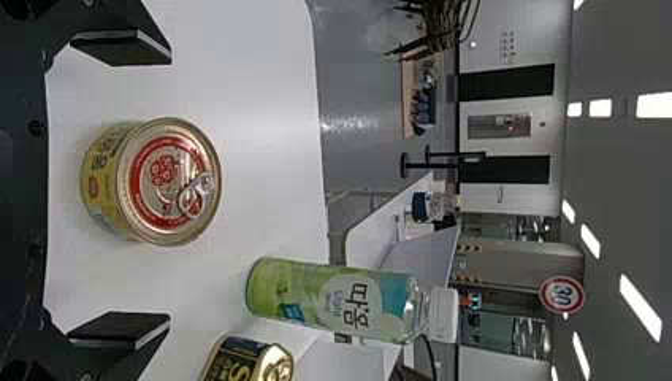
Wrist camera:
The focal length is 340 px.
Please report the distance between the lens and the can at column 154, row 181. Report lengths in centimetres. Round it. Digits only.

19

Say the depth of the point at column 251, row 359. Report lengths in centimetres. Round it. Digits only.

26

I need to know which is nearer the camera, the point at column 108, row 145 or the point at column 397, row 294.

point at column 108, row 145

How far off is the point at column 233, row 29 from whoever took this picture, in centimetres? Round it. Digits only.

29

distance from camera to the point at column 370, row 294, in centimetres? Round it. Digits only.

26

Along the viewing direction, how far away is the point at column 378, row 223, in centimetres? Round it. Digits only.

103

At what distance from the camera does the point at column 324, row 308 appear, in centimetres? Round it. Digits only.

28

